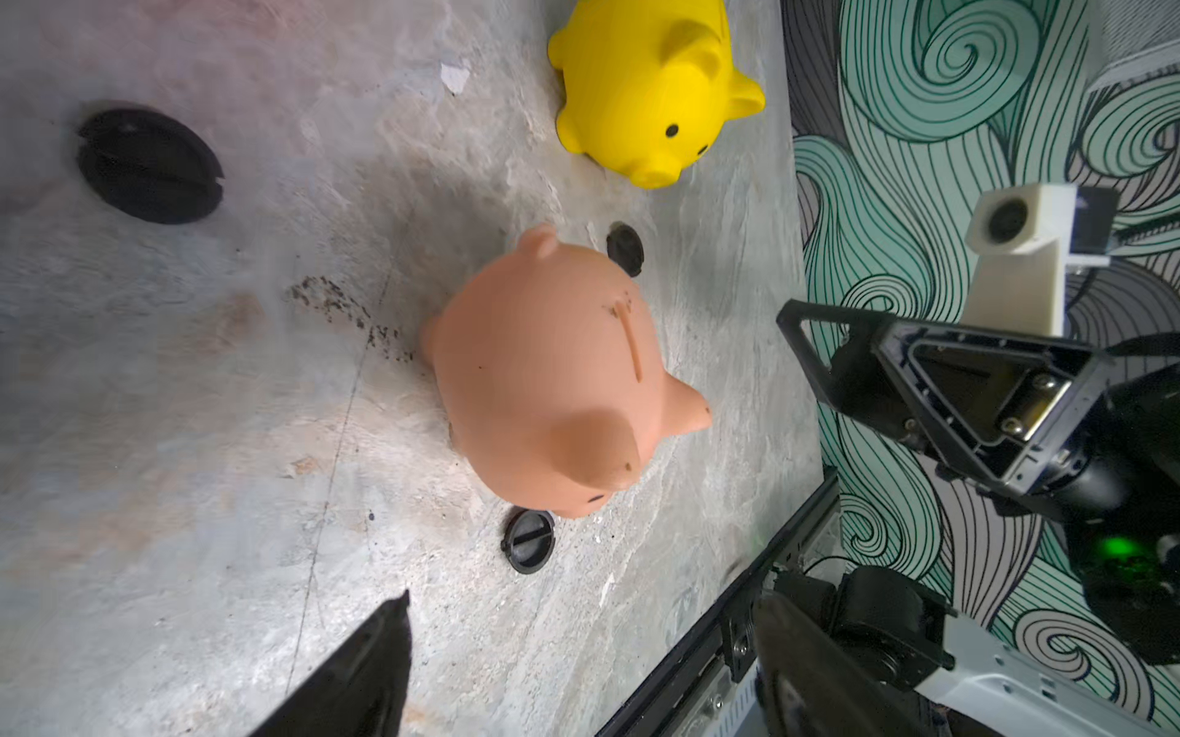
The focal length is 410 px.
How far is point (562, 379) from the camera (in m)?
0.161
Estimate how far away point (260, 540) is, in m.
0.165
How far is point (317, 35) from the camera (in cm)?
18.2
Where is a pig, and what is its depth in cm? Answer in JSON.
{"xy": [563, 400], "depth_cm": 16.1}
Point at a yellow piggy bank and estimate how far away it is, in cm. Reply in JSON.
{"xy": [641, 57], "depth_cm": 23.4}
